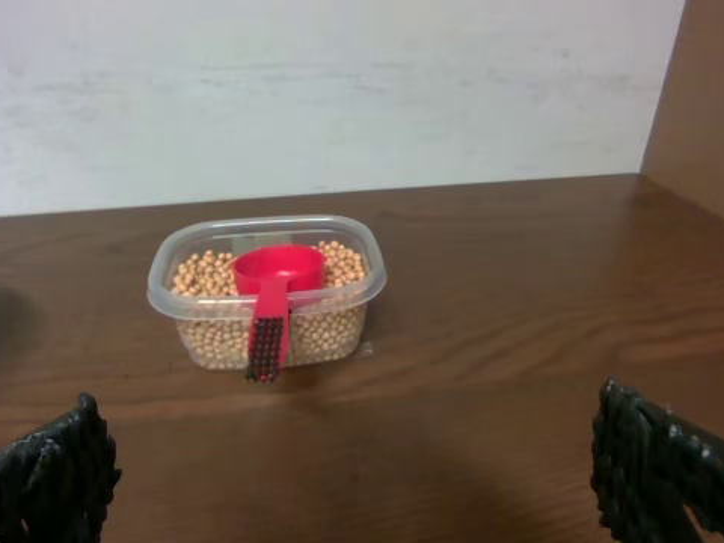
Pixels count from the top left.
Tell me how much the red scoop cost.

I can't tell what the red scoop cost from a photo.

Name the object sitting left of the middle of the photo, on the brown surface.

It is a clear plastic tub holding small tan, bean-like pieces and a red scoop.

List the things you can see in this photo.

I can see a clear tub of small tan round pieces, a red scoop with a black-textured handle end, a brown wood-grain surface, a pale wall, a brown panel at the right and two black gripper fingers.

Report the depth difference of point x=44, y=166 with respect to point x=0, y=401.

approximately 21.9 centimeters

Depth estimate for the tub seen at x=202, y=335, please.

approximately 31.7 centimeters

